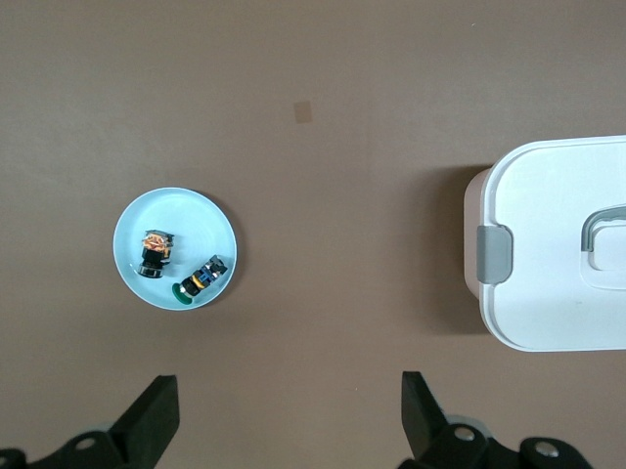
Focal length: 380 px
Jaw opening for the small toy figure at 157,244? 3.6 centimeters
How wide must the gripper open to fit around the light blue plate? 18.6 centimeters
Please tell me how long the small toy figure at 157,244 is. 6.9 centimeters
